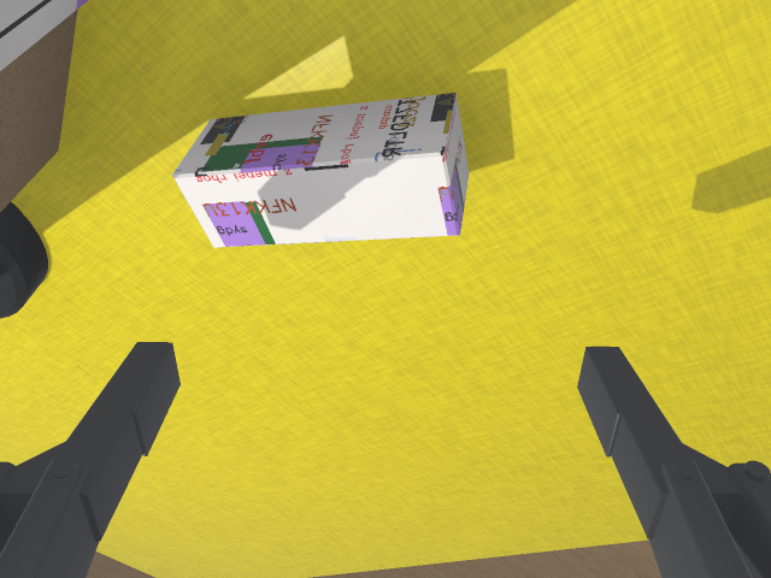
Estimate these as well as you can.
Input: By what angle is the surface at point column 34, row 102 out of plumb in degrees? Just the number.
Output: 0
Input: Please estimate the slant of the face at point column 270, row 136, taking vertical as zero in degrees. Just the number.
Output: 0
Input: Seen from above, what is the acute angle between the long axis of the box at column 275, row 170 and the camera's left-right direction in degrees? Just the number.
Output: 13
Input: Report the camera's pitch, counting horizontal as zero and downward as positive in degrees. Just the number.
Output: 42
